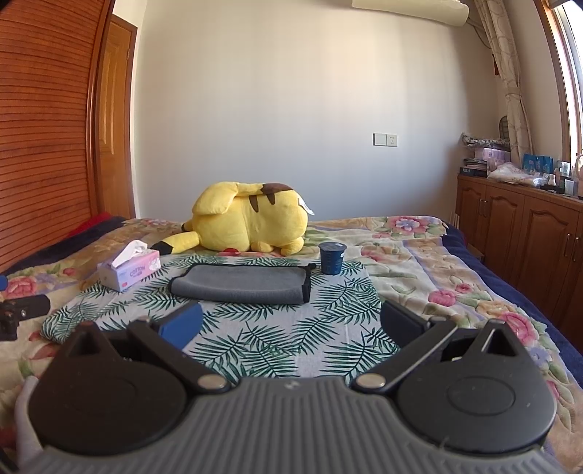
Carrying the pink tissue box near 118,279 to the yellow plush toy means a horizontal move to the right in the frame.
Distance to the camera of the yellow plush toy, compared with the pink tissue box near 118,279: farther.
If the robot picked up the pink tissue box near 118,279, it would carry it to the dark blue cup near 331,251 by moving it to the right in the frame.
